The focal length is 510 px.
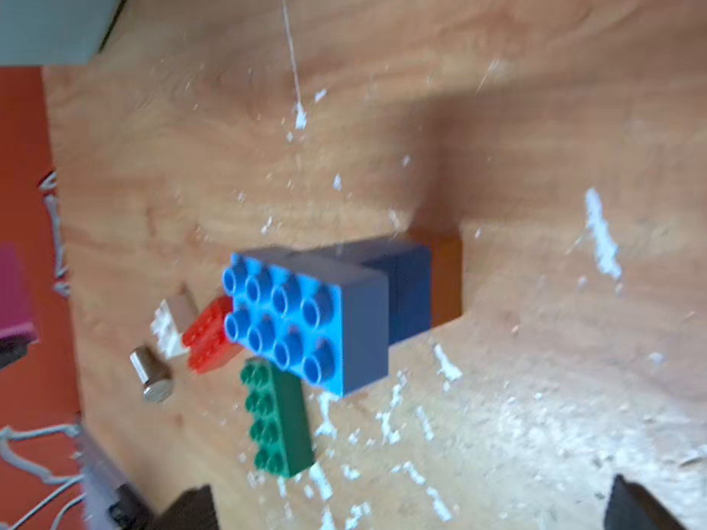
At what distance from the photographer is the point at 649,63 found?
0.456ft

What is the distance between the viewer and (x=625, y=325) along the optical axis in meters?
0.158

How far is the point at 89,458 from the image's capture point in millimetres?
764

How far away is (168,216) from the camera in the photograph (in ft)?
1.438

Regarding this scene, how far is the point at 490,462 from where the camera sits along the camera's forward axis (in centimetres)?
21.2

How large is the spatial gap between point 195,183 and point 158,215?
8.1cm

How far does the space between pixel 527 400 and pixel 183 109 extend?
314mm

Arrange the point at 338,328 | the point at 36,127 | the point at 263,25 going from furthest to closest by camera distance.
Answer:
1. the point at 36,127
2. the point at 263,25
3. the point at 338,328

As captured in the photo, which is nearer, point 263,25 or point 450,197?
point 450,197

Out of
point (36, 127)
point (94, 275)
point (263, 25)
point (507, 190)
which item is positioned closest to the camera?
point (507, 190)

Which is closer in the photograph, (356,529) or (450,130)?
(450,130)

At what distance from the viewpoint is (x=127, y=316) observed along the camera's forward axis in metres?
0.552

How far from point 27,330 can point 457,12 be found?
0.647 feet

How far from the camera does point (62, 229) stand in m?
0.713

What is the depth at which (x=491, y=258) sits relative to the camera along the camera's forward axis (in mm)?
195

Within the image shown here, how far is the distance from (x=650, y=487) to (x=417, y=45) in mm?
175

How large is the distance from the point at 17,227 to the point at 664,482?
0.788 meters

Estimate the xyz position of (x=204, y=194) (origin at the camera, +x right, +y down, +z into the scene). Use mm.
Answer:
(-105, -49, 380)

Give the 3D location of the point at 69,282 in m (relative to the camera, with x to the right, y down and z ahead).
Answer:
(-0.363, 0.017, 0.716)

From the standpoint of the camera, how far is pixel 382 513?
10.80 inches

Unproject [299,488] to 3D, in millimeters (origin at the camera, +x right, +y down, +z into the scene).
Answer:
(-31, 130, 339)

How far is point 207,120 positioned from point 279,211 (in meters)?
0.100

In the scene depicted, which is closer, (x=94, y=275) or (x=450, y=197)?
(x=450, y=197)
